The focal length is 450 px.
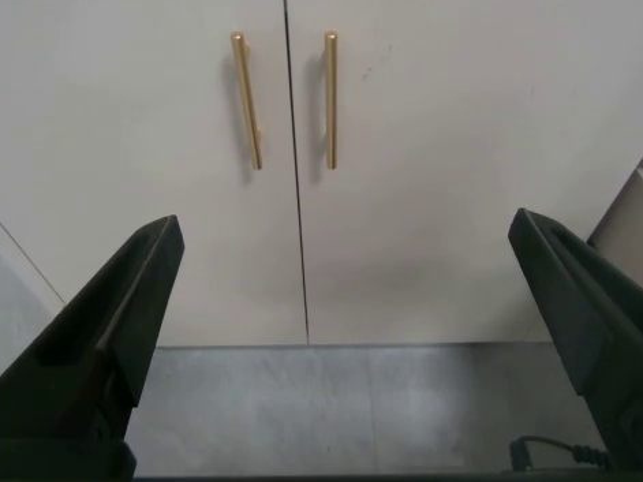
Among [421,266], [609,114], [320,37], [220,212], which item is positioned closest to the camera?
[320,37]

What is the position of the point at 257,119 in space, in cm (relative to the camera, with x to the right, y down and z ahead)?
(-6.4, -12.1, 44.4)

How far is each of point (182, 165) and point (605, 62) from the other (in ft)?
1.40

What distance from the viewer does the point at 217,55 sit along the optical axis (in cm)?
39.3

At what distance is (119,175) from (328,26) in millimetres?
280

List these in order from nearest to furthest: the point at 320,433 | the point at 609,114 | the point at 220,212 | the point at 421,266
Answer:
the point at 609,114 < the point at 220,212 < the point at 421,266 < the point at 320,433

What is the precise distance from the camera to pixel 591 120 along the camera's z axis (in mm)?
458

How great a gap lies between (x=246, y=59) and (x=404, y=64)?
142mm

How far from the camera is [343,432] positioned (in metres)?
0.81

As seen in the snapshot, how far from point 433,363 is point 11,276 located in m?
0.75

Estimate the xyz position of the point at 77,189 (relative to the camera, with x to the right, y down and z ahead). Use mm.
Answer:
(-282, -60, 508)

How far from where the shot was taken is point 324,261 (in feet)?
2.03

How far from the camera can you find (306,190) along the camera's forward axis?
0.52 metres

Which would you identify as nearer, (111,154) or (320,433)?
(111,154)

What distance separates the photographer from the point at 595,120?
45.8 centimetres

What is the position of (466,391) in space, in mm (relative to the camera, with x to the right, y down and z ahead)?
(279, 291, 862)

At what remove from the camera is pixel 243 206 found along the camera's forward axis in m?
0.53

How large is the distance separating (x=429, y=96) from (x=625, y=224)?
13.09 inches

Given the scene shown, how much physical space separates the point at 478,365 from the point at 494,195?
0.49 metres

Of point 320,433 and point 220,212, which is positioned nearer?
point 220,212

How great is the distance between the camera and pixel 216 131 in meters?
0.45

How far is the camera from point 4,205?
0.53 m
